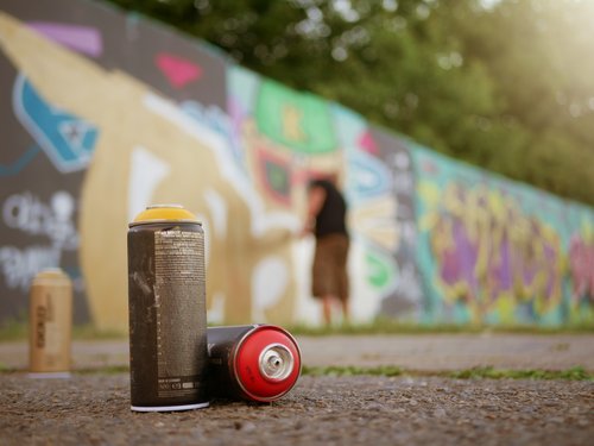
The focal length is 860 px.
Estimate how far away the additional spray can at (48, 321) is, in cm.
133.5
